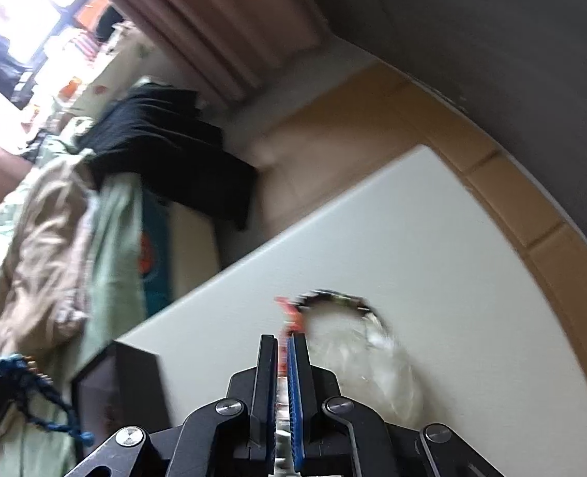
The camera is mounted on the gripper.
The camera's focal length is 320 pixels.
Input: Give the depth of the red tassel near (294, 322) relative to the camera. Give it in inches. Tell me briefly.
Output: 8.8 inches from the camera.
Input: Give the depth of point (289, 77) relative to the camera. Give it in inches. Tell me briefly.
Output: 55.0 inches from the camera.
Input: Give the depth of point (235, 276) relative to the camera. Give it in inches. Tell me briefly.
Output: 11.3 inches from the camera.
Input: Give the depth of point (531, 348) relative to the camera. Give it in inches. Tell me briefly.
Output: 5.3 inches from the camera.
